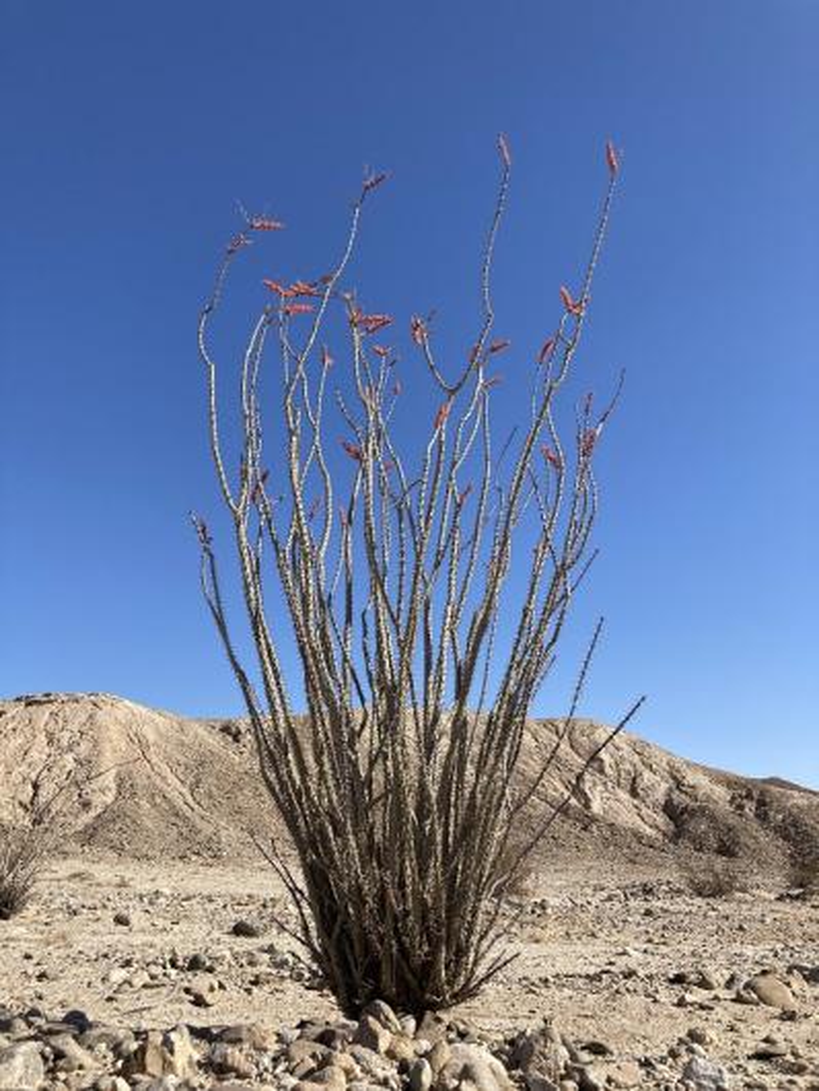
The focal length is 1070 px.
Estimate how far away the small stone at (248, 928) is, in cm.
898.0
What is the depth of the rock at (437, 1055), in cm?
348.6
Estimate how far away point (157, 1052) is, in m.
3.320
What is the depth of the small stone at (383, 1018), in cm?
387.2
